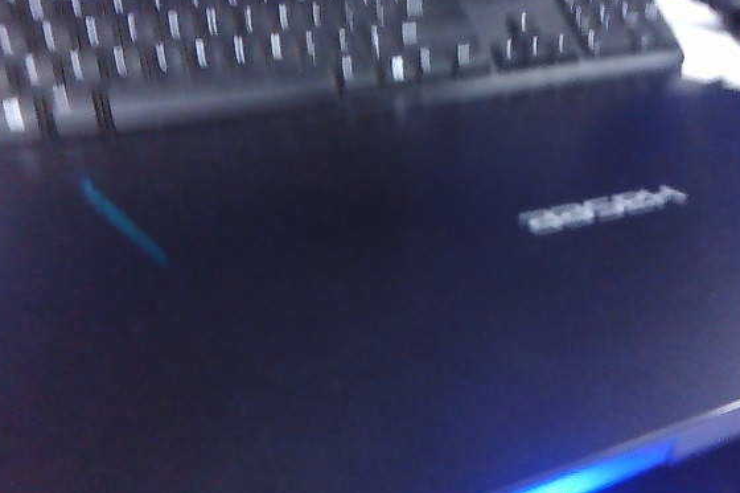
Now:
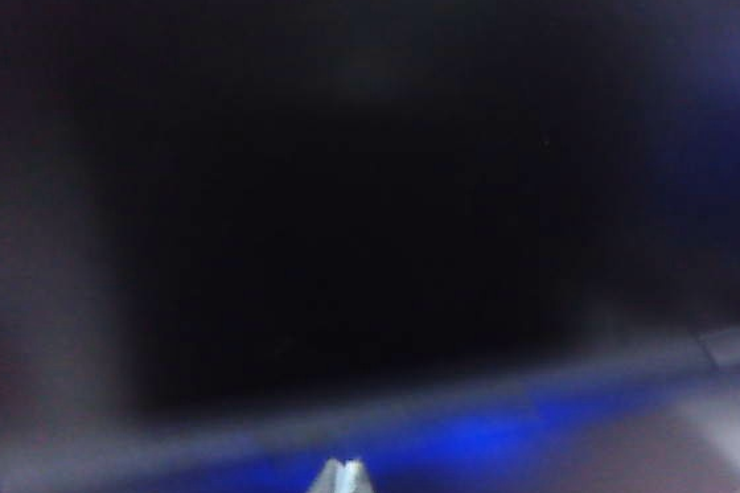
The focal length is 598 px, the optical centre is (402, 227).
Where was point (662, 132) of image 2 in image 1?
out of view
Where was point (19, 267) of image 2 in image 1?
out of view
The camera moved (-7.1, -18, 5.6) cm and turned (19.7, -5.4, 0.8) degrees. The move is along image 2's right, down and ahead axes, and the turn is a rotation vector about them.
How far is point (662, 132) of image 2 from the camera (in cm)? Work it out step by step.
Match in image 1: out of view, so can't triangulate
Estimated depth ≈ 27.8 cm
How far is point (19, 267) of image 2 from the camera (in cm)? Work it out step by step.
Match in image 1: out of view, so can't triangulate
Estimated depth ≈ 20.0 cm
